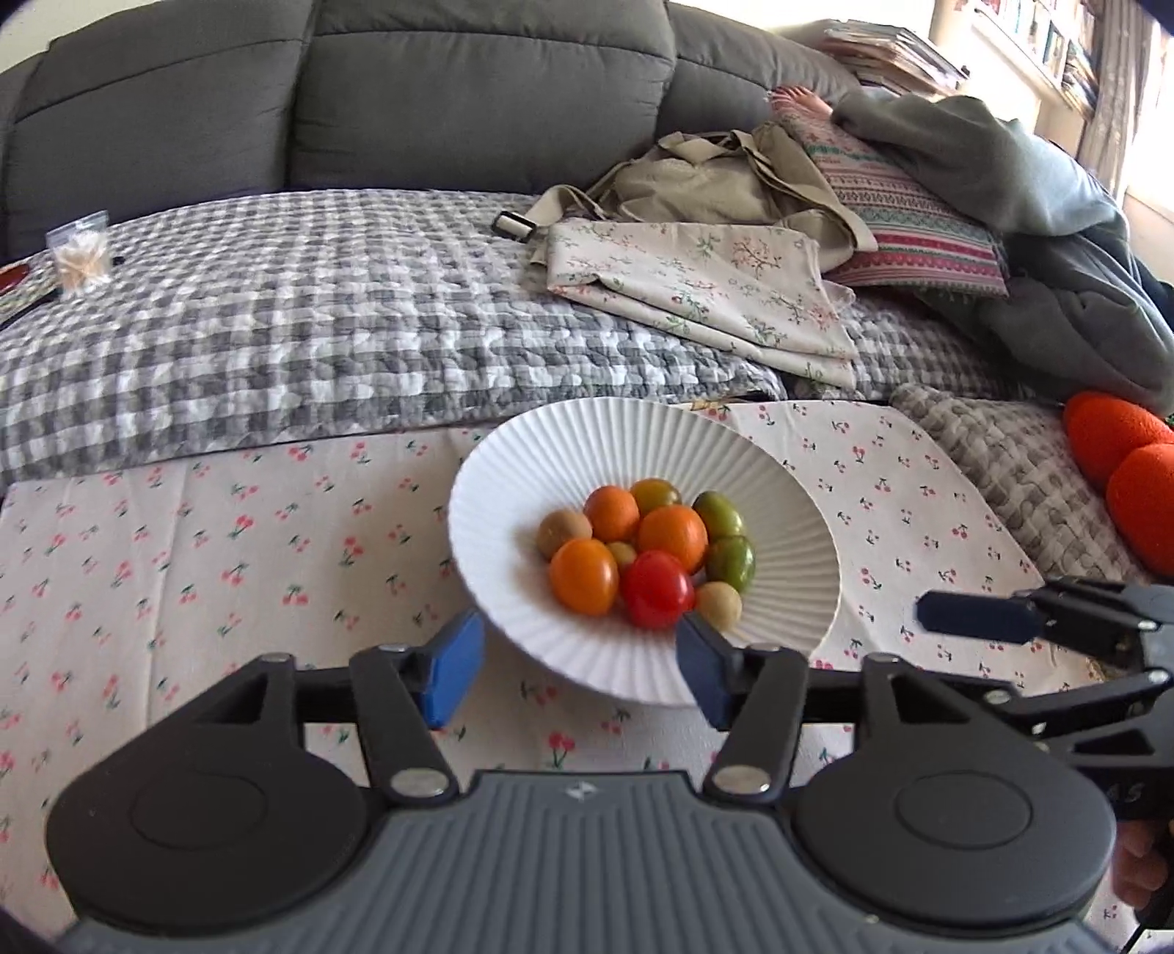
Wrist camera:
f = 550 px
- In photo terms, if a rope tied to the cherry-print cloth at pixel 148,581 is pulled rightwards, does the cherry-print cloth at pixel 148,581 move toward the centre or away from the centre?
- toward the centre
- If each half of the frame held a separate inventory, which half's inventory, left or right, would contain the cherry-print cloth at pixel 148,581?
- left
